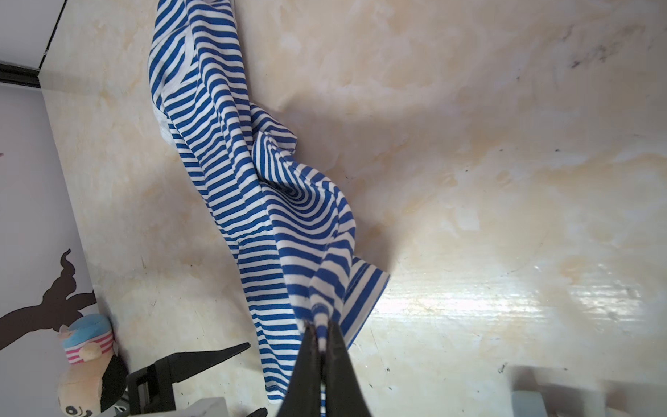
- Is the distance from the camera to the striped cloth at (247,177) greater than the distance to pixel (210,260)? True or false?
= False
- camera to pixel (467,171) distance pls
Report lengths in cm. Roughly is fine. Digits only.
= 16
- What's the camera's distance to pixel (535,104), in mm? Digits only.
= 139
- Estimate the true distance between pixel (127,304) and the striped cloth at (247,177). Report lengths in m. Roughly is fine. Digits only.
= 0.47
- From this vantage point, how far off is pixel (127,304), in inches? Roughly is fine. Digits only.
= 18
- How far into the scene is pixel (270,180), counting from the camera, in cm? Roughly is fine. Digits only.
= 20
